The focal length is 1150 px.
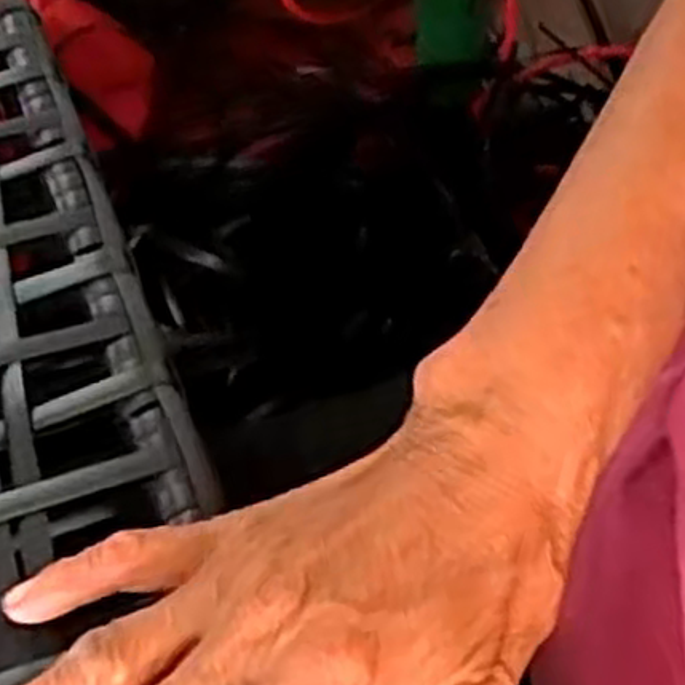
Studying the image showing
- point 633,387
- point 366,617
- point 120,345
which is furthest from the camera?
point 120,345

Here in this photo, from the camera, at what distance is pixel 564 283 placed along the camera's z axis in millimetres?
309

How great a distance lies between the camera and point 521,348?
304mm

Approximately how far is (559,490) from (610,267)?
0.06 meters

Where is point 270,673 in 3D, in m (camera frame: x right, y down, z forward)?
(-0.016, 0.075, 0.262)

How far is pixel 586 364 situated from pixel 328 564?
0.273ft

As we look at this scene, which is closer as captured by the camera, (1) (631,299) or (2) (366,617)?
(2) (366,617)

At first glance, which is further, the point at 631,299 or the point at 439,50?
the point at 439,50

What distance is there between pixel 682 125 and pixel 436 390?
0.327ft

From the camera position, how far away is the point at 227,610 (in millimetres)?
275

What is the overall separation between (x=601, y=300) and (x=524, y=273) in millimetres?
25

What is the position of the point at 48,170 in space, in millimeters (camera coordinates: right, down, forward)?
(-109, -64, 421)

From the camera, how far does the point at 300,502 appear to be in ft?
0.99

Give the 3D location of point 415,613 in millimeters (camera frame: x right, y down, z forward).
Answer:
(17, 62, 267)

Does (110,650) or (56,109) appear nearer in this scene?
(110,650)

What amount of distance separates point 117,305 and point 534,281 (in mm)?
143

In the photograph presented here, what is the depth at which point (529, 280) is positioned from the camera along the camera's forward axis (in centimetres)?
31.6

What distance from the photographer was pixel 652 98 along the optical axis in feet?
1.08

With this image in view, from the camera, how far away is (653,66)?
336 millimetres

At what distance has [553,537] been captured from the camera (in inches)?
11.43

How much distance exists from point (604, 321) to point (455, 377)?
42 millimetres

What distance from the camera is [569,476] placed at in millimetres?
292

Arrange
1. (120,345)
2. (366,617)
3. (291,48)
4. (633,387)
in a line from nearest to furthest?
1. (366,617)
2. (633,387)
3. (120,345)
4. (291,48)
